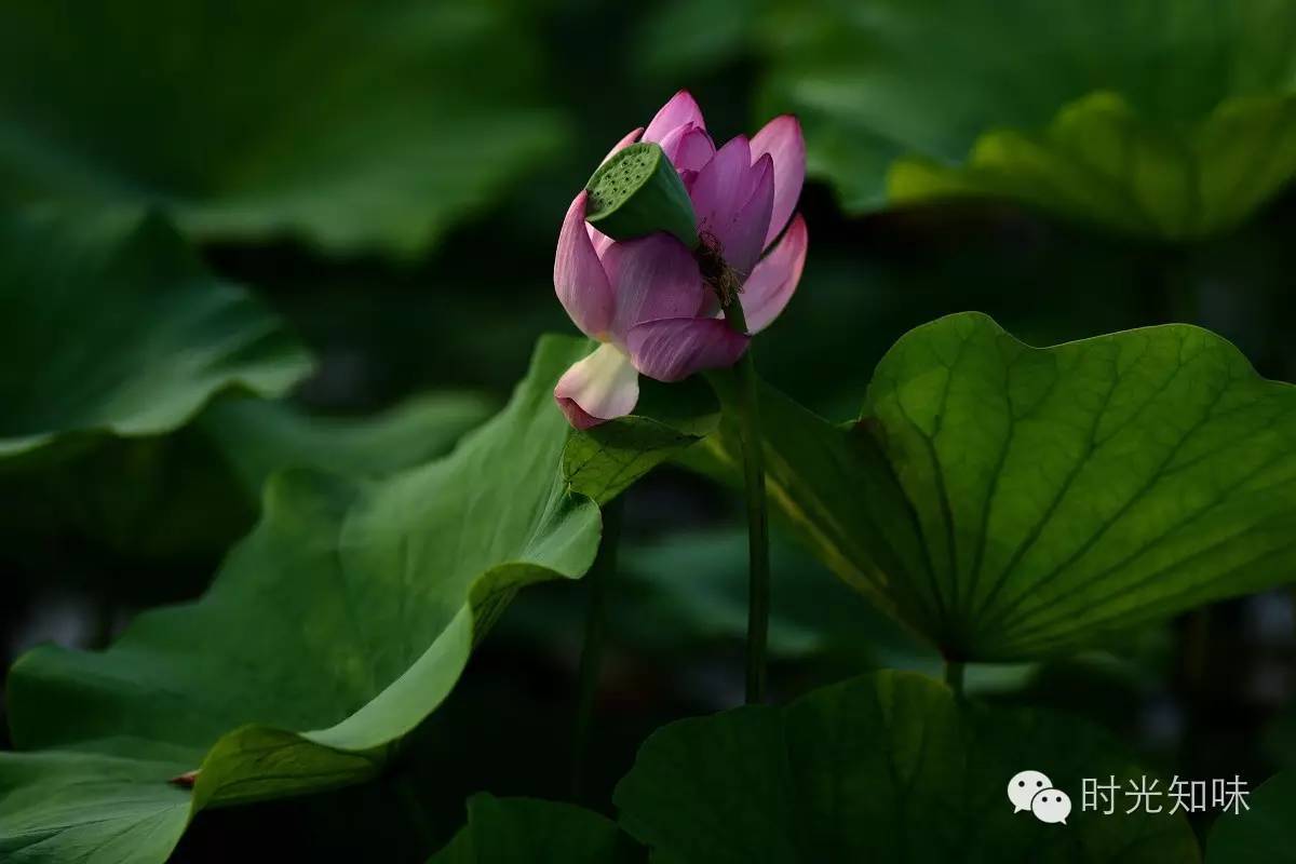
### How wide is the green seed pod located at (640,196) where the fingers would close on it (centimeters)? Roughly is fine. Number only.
4

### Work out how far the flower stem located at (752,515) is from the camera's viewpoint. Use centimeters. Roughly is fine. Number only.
109

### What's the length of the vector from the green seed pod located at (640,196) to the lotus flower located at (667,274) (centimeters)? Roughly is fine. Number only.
5

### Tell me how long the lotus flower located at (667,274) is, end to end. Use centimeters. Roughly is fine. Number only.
16

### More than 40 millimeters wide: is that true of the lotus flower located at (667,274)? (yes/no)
yes

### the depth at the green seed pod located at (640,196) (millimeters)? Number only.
1009

